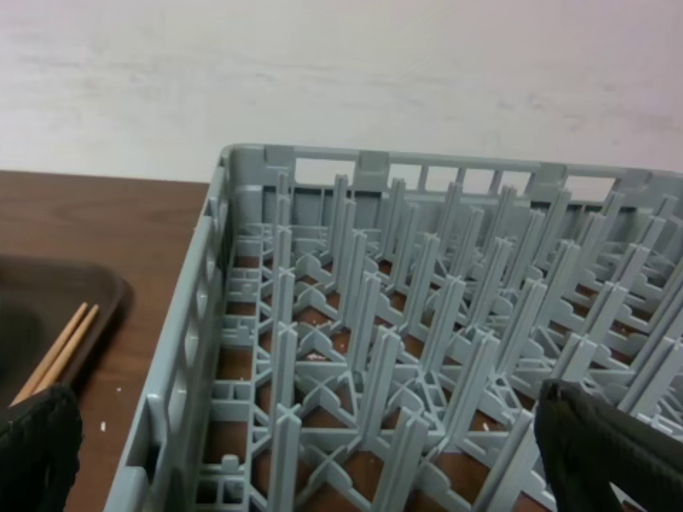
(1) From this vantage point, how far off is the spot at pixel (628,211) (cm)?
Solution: Its depth is about 51.9 centimeters.
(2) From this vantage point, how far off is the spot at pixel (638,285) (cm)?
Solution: Its depth is about 47.0 centimeters.
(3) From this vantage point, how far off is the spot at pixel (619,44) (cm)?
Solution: Its depth is about 55.1 centimeters.
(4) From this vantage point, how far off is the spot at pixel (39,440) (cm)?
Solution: Its depth is about 7.8 centimeters.
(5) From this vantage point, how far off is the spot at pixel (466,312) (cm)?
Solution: Its depth is about 39.7 centimeters.
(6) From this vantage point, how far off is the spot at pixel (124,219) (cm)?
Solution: Its depth is about 48.4 centimeters.
